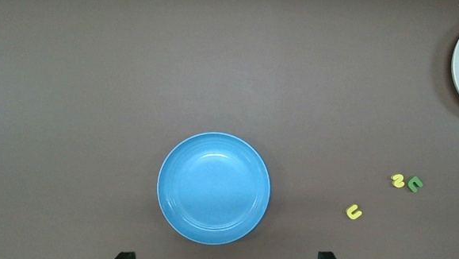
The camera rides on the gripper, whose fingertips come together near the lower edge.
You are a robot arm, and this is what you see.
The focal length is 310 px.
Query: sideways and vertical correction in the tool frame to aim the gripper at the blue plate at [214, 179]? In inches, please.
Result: Left: 2.0 in / down: 1.6 in.
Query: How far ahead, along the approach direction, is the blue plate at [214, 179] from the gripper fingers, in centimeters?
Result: 38.8 cm.
